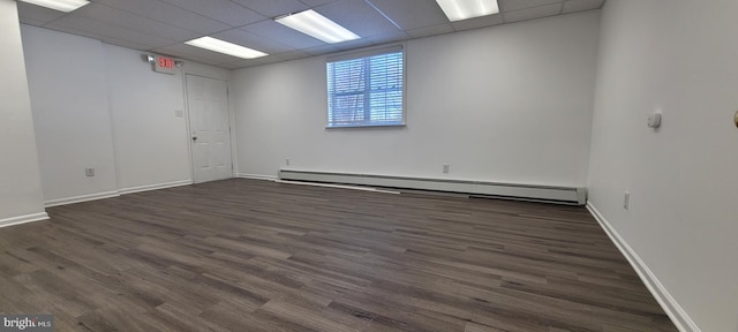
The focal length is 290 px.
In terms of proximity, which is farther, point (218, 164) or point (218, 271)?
point (218, 164)

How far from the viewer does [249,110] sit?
650 cm

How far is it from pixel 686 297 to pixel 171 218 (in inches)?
168

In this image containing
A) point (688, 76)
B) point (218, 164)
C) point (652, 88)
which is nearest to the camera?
point (688, 76)

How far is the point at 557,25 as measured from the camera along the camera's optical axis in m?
3.73

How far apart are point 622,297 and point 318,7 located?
145 inches

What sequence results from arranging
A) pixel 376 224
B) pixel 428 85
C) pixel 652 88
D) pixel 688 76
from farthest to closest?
pixel 428 85 → pixel 376 224 → pixel 652 88 → pixel 688 76

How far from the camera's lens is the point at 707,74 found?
1.33m

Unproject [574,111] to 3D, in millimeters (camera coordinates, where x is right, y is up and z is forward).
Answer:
(2635, 701, 3771)

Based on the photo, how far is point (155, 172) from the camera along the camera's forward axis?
532cm

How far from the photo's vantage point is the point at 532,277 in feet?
6.18

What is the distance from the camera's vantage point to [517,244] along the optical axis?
2.45 meters

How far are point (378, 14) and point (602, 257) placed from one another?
3.32 m

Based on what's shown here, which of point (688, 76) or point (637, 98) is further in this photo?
point (637, 98)

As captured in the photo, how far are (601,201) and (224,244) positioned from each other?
3699mm

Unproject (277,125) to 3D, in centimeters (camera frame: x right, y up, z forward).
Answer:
(-192, 86, 617)

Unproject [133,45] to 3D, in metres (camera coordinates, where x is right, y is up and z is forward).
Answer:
(-3.79, 1.93, 4.73)

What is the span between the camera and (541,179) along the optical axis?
401 cm

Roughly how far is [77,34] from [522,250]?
6.19 metres

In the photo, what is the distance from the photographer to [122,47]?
480cm

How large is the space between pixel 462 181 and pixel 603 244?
208 centimetres

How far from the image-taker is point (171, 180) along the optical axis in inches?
219

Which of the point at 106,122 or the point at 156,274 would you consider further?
the point at 106,122
